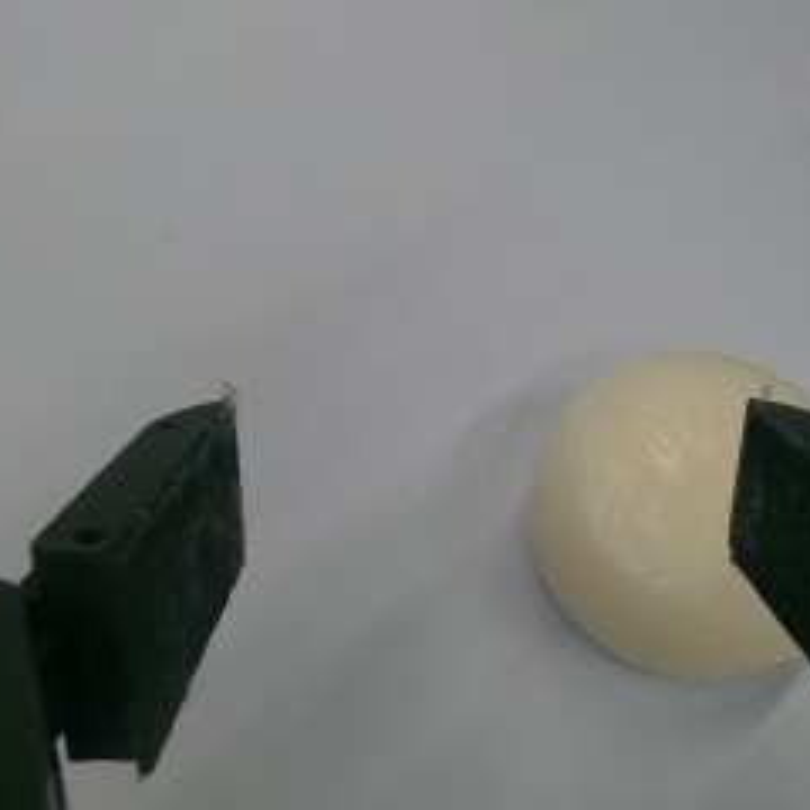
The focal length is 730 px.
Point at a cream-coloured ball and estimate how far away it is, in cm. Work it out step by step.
Pixel: (632, 491)
Edges: (660, 669), (677, 352)
Apparent size = sqrt((677 - 660)**2 + (669 - 352)**2) = 317 px
Real size ~ 6.5 cm
Distance = focal length * real size / apparent size = 730 * 6.5 / 317 = 15.0 cm
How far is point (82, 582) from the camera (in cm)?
6.6
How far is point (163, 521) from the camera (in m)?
0.074
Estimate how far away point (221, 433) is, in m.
0.092
